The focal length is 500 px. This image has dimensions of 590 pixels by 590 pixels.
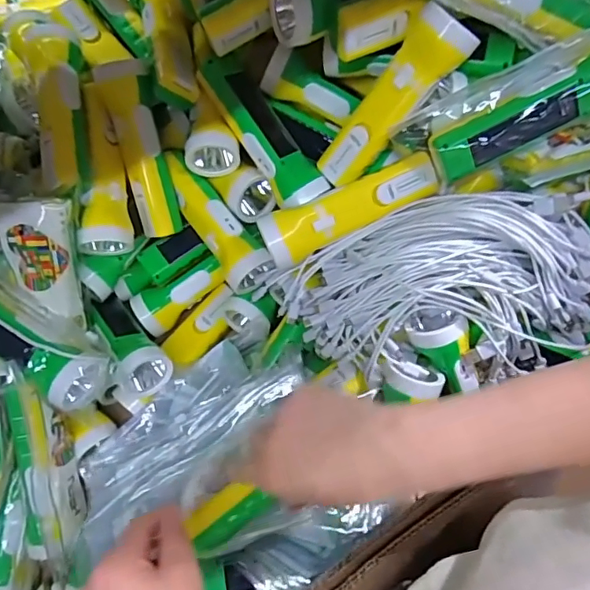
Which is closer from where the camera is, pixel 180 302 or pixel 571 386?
pixel 571 386

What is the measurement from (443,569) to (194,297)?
0.348m

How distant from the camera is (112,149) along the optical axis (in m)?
0.492

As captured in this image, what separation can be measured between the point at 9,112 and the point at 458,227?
0.441m

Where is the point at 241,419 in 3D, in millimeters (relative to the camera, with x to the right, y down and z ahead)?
(-50, 115, 461)

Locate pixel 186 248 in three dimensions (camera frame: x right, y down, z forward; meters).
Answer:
(-0.116, -0.050, 0.536)

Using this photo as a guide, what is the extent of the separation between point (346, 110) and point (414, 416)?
308 millimetres

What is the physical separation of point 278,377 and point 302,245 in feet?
0.408

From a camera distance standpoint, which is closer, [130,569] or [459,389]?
[130,569]

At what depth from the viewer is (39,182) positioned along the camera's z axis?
466 mm

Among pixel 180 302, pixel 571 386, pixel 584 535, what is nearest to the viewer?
pixel 584 535

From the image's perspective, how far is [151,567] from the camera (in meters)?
0.297

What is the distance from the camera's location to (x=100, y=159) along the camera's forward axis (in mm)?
484

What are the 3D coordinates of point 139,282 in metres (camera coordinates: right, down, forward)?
(-0.175, -0.014, 0.566)

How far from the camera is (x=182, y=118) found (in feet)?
1.660

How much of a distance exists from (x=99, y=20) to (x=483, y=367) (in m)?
0.531

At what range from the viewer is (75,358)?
428 millimetres

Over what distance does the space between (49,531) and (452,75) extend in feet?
1.760

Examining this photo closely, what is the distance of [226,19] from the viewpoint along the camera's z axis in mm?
442

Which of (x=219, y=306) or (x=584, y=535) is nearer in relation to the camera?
(x=584, y=535)

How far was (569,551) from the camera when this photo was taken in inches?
9.69

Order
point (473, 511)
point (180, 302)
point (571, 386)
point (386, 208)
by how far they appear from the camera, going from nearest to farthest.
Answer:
point (571, 386) → point (473, 511) → point (386, 208) → point (180, 302)

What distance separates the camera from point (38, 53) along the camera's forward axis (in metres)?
0.474
